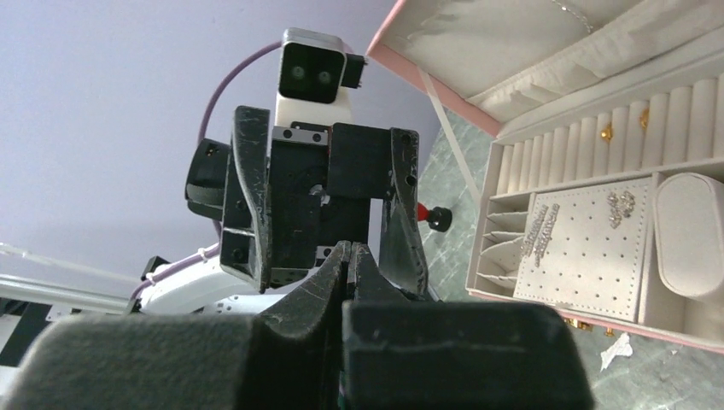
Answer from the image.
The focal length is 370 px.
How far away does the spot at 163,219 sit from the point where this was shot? 72.6cm
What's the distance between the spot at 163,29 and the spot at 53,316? 72.4cm
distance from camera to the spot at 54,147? 65.9cm
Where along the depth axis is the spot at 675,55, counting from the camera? 24.1cm
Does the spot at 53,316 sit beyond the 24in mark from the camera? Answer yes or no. yes
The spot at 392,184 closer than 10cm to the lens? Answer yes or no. no
